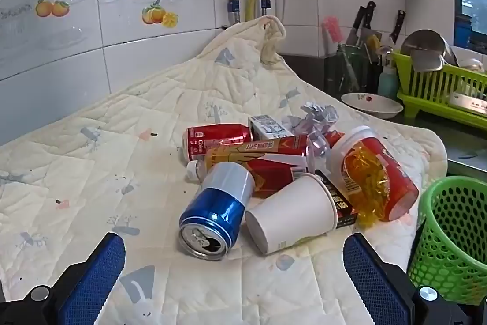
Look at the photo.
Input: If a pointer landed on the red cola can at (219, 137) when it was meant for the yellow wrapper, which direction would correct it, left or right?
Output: Right
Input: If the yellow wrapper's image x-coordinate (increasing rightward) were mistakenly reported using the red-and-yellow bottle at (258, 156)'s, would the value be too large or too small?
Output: Too small
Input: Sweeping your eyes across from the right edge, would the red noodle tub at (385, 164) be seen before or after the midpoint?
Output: Before
